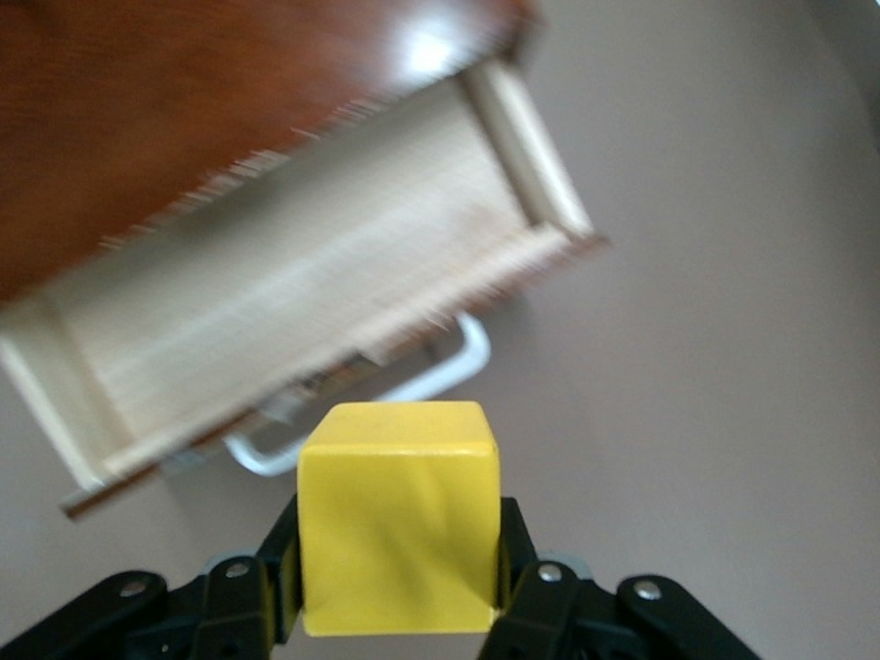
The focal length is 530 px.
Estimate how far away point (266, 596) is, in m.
0.11
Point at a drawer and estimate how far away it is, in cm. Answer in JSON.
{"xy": [420, 213], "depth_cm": 33.9}
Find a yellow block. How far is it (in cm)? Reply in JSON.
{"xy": [399, 495], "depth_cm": 12.9}
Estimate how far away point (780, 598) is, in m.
0.50
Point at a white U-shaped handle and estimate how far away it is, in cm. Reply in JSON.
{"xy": [459, 367], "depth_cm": 32.0}
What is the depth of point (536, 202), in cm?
32.6
